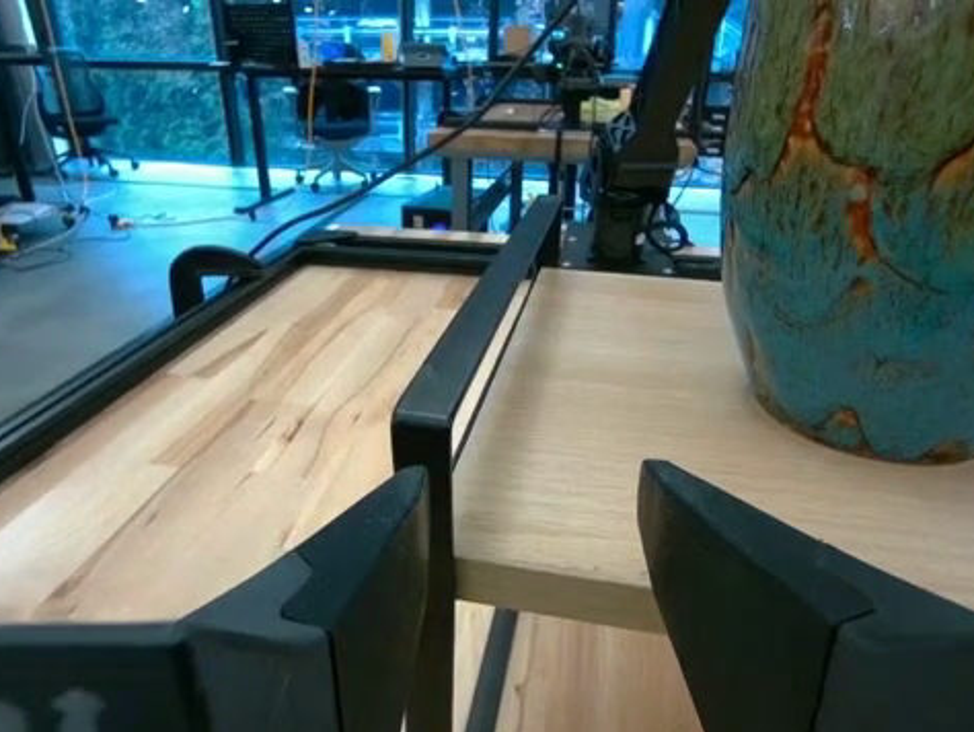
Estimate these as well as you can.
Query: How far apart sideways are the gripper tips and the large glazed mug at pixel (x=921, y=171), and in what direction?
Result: 7.2 cm to the right
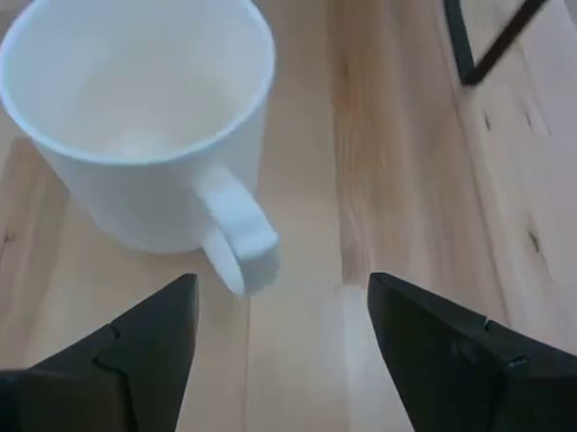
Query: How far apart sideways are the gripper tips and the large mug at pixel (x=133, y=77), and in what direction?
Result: 5.9 cm to the left
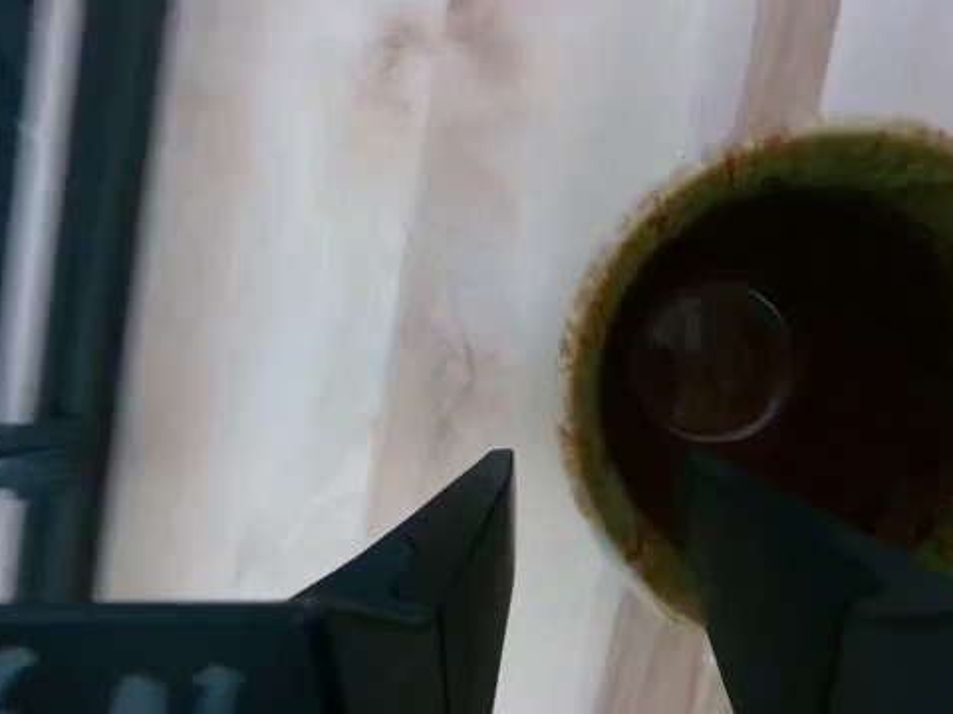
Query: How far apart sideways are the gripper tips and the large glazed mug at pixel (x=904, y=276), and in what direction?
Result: 8.4 cm to the right
